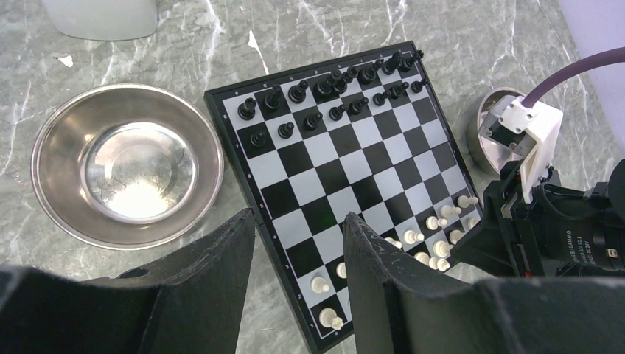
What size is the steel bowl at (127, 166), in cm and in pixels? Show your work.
True size ≈ 13.7 cm
Edges: (127, 84), (127, 249)
Size in pixels = 249 - 84 = 165 px
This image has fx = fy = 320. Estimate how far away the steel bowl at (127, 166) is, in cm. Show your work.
Distance = focal length × true size / size in pixels = 320 × 13.7 / 165 = 26.6 cm
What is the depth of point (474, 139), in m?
0.423
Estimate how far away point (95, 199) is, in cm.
27.4
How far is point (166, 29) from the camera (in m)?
0.323
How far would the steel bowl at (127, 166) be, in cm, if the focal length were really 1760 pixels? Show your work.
Distance = focal length × true size / size in pixels = 1760 × 13.7 / 165 = 146.1 cm
